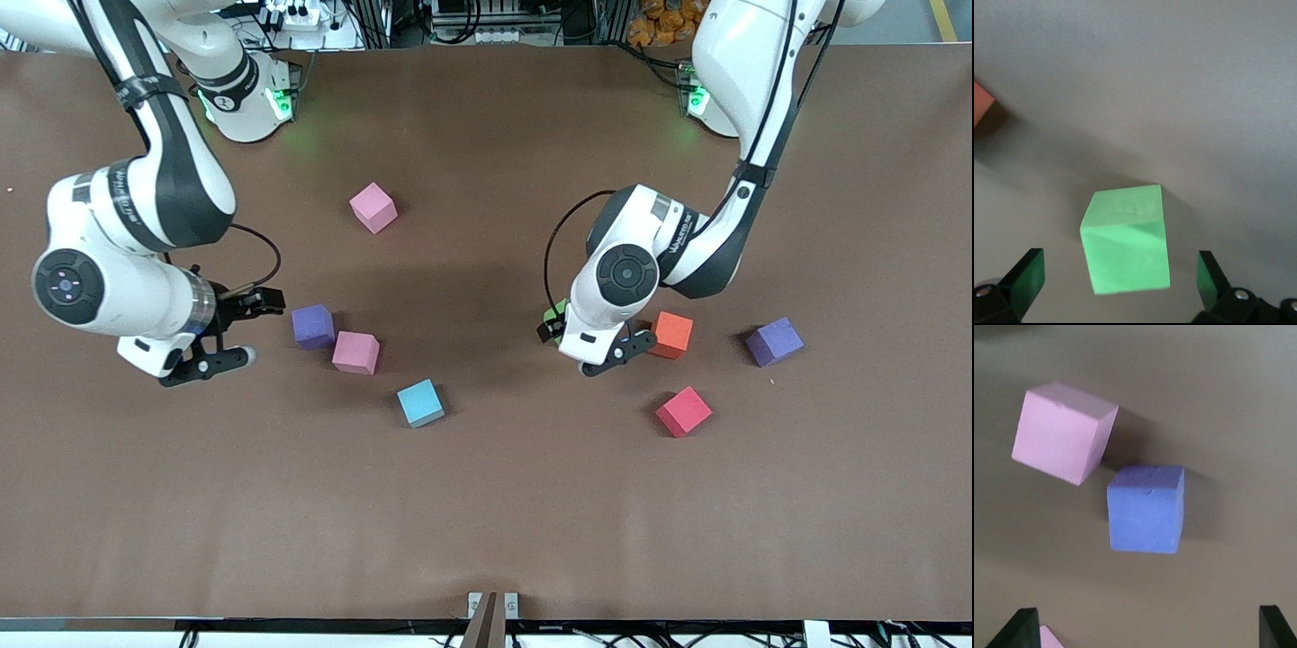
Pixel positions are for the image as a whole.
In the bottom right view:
**In the wrist view, how should the gripper be shifted to sit in line with the purple block at <1146, 508>, in m? Leave out the unit. Positive means right and up.**
(-0.011, 0.016)

**How much approach distance remains between the fingertips and the purple block at <1146, 508>, in m? Leave out the unit.**
0.144

